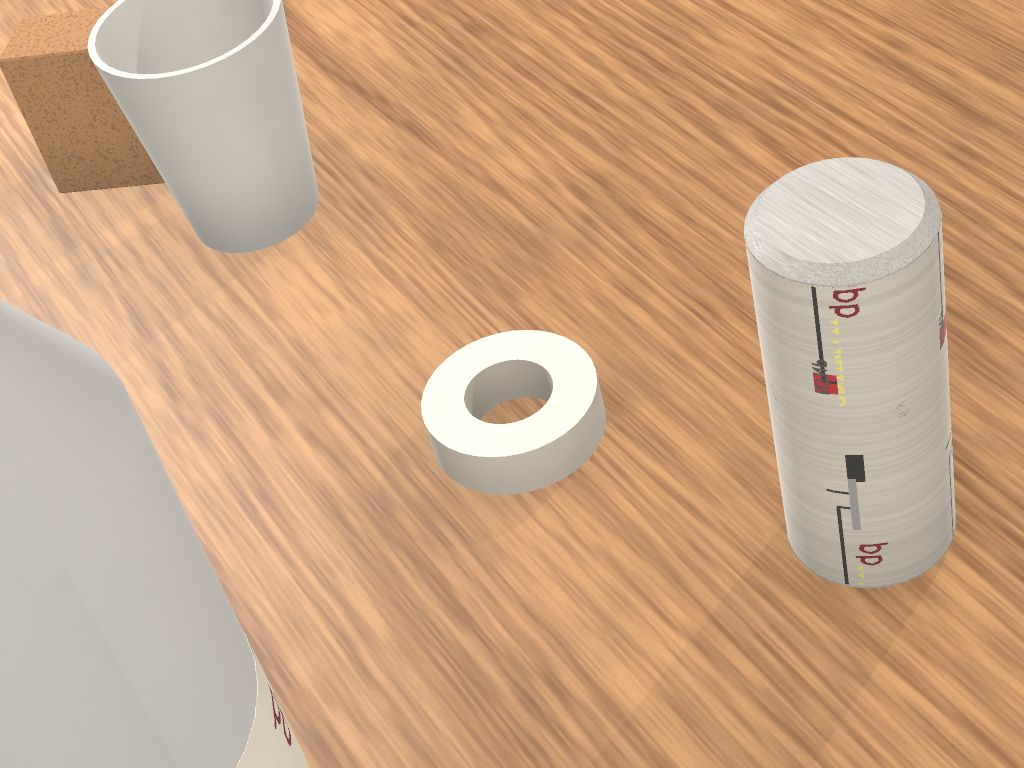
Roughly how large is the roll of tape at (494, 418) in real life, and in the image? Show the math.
Physical size ≈ 6.2 cm
Opposite edges: (429, 438), (599, 386)
Size in pixels = √((599 − 429)² + (438 − 386)²) = 178 px
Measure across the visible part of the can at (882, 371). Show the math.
Physical size ≈ 5.1 cm
Opposite edges: (765, 377), (948, 368)
Size in pixels = √((948 − 765)² + (377 − 368)²) = 183 px
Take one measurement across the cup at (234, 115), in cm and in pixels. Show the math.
Physical size ≈ 6.7 cm
Opposite edges: (137, 134), (301, 103)
Size in pixels = √((301 − 137)² + (134 − 103)²) = 167 px
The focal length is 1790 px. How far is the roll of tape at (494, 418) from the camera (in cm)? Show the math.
Distance = focal length × physical size / size in pixels = 1790 × 6.2 / 178 = 62.3 cm
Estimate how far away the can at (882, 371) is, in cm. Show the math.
Distance = focal length × physical size / size in pixels = 1790 × 5.1 / 183 = 49.9 cm
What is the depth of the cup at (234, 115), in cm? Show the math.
Distance = focal length × physical size / size in pixels = 1790 × 6.7 / 167 = 71.8 cm
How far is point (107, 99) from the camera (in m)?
0.769
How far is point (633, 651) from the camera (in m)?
0.562
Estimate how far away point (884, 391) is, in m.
0.498
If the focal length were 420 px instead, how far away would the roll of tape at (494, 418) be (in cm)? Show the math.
Distance = focal length × physical size / size in pixels = 420 × 6.2 / 178 = 14.6 cm
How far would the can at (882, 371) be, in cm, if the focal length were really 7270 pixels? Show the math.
Distance = focal length × physical size / size in pixels = 7270 × 5.1 / 183 = 202.6 cm
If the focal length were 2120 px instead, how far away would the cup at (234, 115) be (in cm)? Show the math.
Distance = focal length × physical size / size in pixels = 2120 × 6.7 / 167 = 85.1 cm
